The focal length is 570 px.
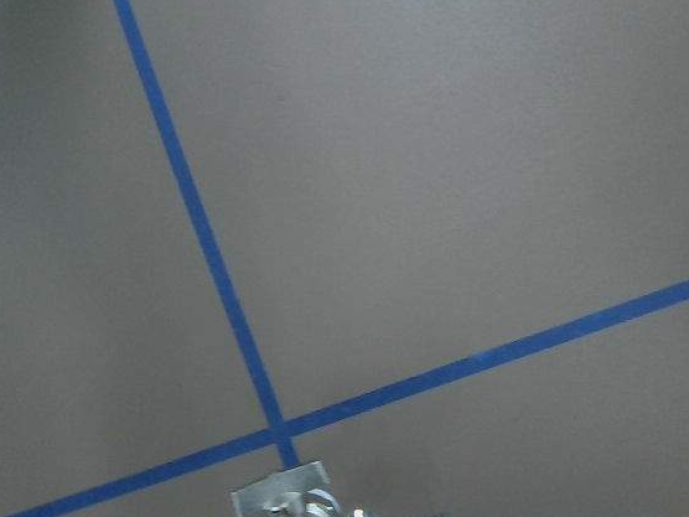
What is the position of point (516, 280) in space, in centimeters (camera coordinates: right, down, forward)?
(9.6, 1.3, 32.3)

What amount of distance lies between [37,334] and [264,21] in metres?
0.23

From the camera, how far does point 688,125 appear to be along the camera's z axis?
12.62 inches

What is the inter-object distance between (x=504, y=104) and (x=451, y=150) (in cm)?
3.9

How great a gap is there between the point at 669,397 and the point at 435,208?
0.530 feet

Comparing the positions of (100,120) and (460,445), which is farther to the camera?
(100,120)

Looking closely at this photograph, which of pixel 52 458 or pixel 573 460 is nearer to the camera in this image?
pixel 573 460

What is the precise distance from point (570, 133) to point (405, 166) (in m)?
0.09

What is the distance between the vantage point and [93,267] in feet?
1.12

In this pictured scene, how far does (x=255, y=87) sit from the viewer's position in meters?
0.34

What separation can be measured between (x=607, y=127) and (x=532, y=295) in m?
0.10

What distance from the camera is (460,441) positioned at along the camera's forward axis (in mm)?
320

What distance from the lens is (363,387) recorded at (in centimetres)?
32.6

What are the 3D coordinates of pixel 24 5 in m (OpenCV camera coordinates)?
(-0.202, -0.160, 0.355)

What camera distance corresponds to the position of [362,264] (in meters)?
0.33

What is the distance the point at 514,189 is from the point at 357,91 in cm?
10.6

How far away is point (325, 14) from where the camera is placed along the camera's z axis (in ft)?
1.11

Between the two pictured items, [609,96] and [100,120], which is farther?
[100,120]

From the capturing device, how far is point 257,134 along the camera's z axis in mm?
339

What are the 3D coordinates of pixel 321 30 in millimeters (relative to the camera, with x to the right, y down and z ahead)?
(-14, -135, 339)

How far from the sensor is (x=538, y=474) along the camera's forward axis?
31.6 cm
